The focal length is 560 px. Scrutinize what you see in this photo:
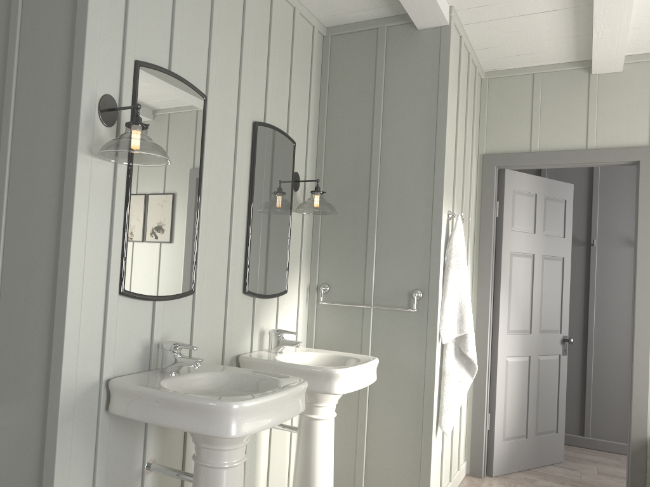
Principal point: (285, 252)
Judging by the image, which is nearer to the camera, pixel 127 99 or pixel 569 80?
pixel 127 99

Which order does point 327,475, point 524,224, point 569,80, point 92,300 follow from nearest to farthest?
1. point 92,300
2. point 327,475
3. point 569,80
4. point 524,224

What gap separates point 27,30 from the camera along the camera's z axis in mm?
1953

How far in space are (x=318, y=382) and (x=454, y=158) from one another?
1.61 meters

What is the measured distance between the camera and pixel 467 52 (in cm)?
348

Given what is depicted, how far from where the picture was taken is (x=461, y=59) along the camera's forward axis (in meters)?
3.26

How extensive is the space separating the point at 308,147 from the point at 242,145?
71 cm

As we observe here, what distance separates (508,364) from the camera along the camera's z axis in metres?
3.87

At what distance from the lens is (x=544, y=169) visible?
4895 millimetres

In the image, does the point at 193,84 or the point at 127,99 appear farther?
the point at 193,84

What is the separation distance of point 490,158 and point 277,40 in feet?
5.90

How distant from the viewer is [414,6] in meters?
2.84

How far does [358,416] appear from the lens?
3127 mm

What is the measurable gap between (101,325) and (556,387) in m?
3.55

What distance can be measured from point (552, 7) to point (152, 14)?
215 cm

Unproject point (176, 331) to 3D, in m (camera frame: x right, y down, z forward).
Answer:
(-0.44, 0.32, 2.25)

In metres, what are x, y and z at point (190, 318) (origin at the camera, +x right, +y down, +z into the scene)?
(-0.40, 0.27, 2.33)

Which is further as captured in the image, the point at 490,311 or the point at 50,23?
the point at 490,311

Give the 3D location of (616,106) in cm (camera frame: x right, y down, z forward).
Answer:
(208, -92, 354)

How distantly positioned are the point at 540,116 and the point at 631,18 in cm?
81

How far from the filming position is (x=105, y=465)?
192 centimetres

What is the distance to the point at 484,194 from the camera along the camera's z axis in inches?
152

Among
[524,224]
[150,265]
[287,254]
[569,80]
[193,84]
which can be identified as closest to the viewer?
[150,265]
